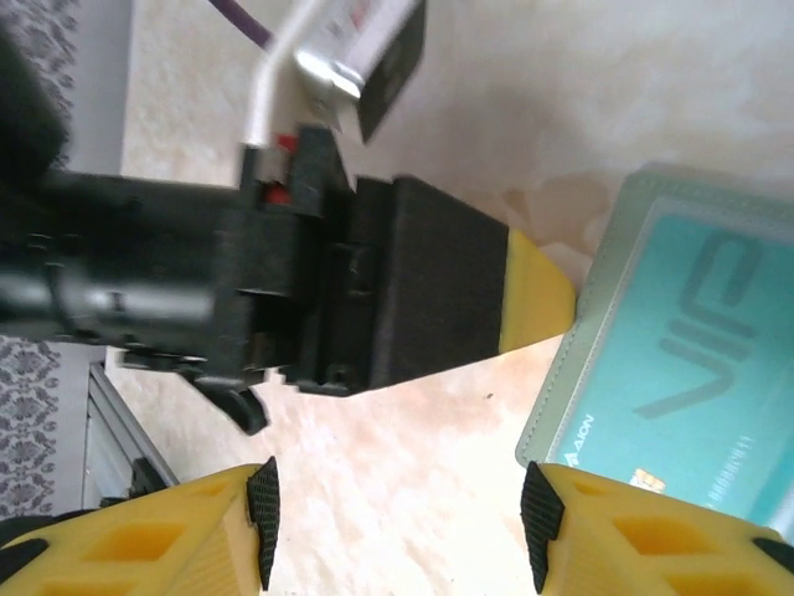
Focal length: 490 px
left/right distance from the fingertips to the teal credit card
7.8 centimetres to the right

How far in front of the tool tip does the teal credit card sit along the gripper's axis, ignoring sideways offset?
4.0 centimetres

